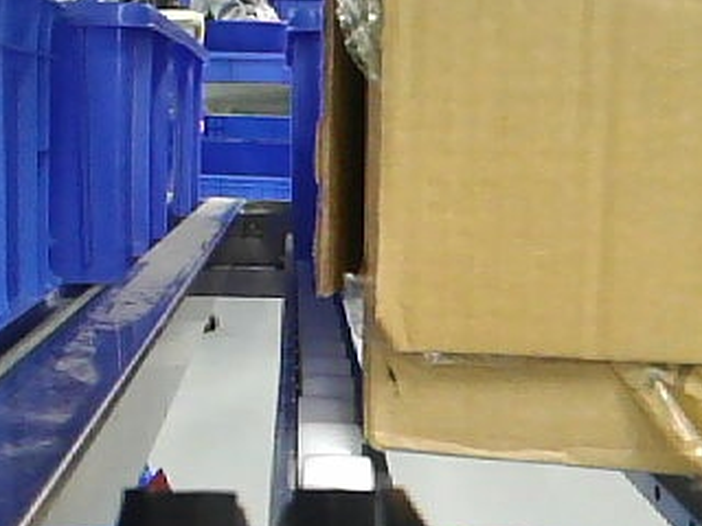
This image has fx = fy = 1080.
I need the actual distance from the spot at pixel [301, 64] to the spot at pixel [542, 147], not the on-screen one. approx 0.362 metres
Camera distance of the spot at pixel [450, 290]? Around 0.333 metres.
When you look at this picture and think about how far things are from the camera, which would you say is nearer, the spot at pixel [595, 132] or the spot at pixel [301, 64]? The spot at pixel [595, 132] is nearer.
